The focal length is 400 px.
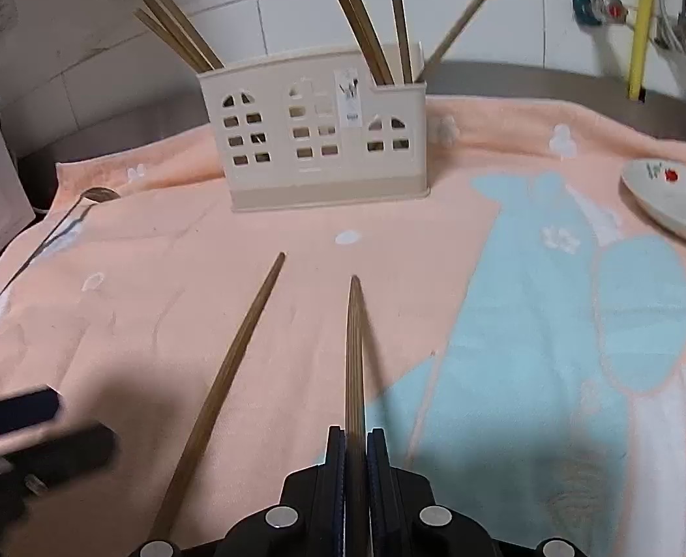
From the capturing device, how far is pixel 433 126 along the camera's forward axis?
1.434 feet

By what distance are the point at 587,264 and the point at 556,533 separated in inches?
8.06

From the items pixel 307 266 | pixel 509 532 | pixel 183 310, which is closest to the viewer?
pixel 509 532

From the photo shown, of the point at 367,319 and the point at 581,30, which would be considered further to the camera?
the point at 581,30

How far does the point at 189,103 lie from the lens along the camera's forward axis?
0.459 meters

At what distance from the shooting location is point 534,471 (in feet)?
0.475

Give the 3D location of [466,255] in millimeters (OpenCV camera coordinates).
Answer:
(89, -18, 283)

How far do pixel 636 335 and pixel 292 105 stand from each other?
12.12 inches

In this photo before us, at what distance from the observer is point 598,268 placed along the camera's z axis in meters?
0.257

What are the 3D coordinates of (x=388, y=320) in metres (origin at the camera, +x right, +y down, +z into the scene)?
(0.027, 0.025, 0.235)

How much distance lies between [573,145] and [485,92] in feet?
0.402

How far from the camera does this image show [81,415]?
0.650ft

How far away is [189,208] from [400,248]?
24.4 centimetres

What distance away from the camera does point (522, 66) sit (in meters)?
0.392

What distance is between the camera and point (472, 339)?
21.4 centimetres

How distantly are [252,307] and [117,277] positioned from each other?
157 millimetres

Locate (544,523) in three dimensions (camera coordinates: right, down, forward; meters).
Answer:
(0.082, 0.096, 0.124)

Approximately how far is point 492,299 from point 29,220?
679mm

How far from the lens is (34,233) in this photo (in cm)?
42.4

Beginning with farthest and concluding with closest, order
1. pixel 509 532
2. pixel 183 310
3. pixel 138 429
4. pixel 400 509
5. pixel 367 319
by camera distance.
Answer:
pixel 183 310 > pixel 367 319 > pixel 138 429 > pixel 509 532 > pixel 400 509

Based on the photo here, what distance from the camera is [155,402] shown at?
0.661ft

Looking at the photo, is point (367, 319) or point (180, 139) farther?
point (180, 139)

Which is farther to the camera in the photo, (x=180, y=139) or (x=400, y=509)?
(x=180, y=139)
